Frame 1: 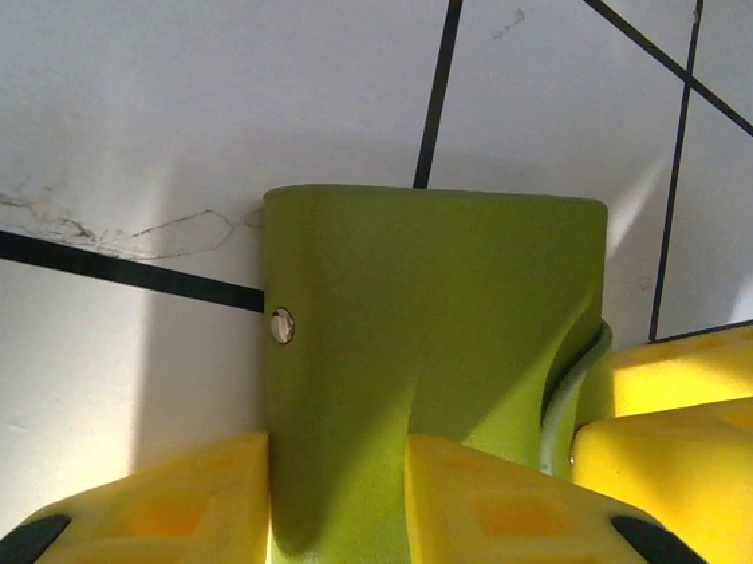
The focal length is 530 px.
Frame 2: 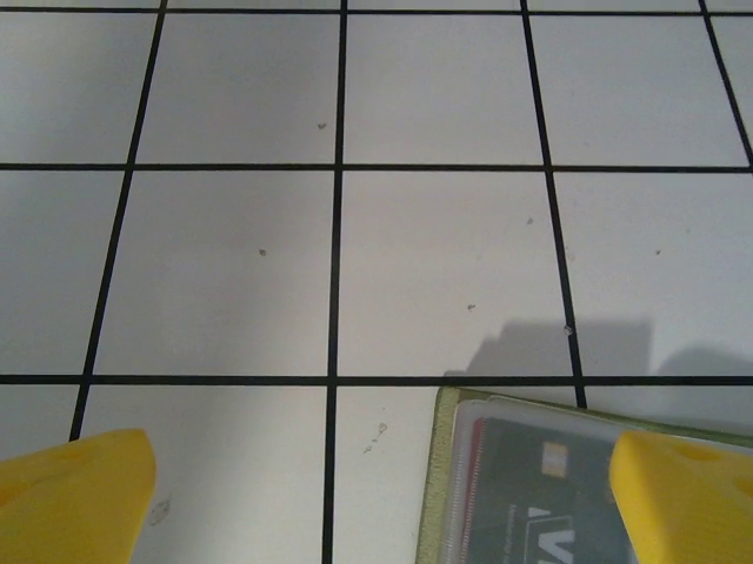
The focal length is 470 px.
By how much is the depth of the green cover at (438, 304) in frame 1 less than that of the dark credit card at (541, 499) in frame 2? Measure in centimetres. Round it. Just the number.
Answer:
8
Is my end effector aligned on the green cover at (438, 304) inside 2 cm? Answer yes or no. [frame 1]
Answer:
No
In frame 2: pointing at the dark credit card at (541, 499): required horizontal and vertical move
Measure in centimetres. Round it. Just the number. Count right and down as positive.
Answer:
[6, 8]
